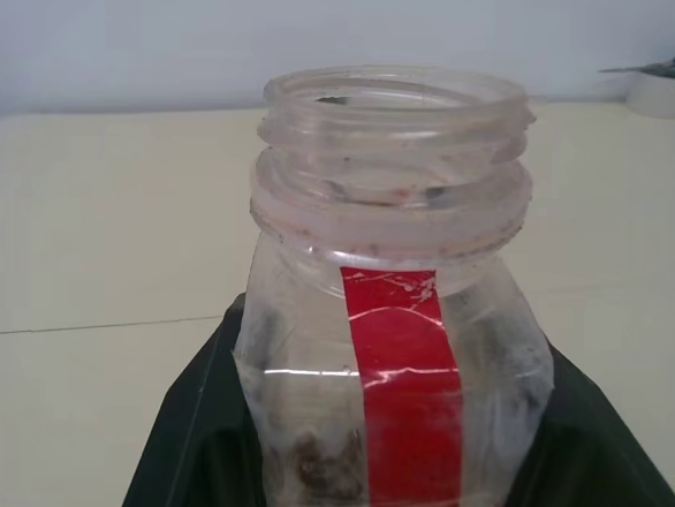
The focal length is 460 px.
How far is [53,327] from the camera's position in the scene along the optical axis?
26.4 cm

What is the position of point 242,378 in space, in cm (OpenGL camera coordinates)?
(-1.4, -1.8, -6.5)

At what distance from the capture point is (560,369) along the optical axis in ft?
0.229

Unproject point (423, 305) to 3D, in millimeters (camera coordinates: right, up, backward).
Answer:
(12, -8, -67)

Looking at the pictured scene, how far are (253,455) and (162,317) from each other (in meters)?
0.228

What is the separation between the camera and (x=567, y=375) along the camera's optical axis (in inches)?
2.73

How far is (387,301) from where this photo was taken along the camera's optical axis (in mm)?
67

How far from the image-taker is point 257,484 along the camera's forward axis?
63mm

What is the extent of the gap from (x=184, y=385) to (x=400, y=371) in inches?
1.23

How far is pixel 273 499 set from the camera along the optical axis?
0.066 meters

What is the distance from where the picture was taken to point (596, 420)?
6.4cm

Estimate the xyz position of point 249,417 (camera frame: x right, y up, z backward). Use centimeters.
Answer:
(-1.2, -2.2, -6.1)

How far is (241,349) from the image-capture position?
2.71 inches

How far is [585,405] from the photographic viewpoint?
0.066m
